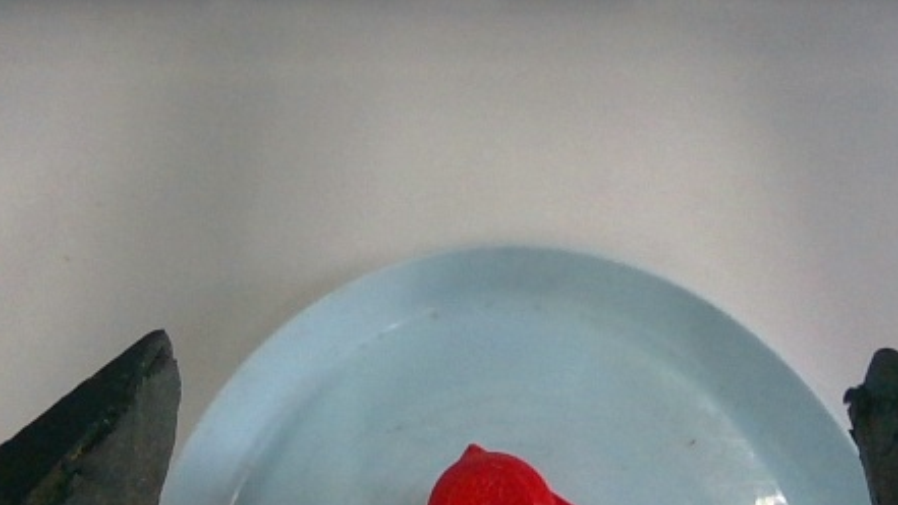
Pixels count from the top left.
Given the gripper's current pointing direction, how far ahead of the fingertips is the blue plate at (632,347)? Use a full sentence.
Measured along the approach axis, the fingertips are short of the blue plate at (632,347) by 11.4 cm.
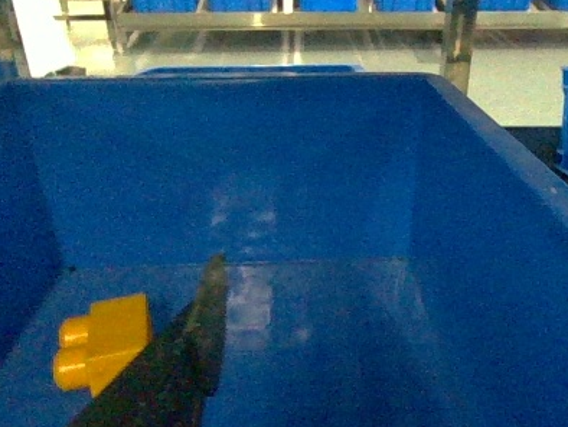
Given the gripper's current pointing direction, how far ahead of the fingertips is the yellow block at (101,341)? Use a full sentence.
Measured along the approach axis, the fingertips are short of the yellow block at (101,341) by 18.9 cm.
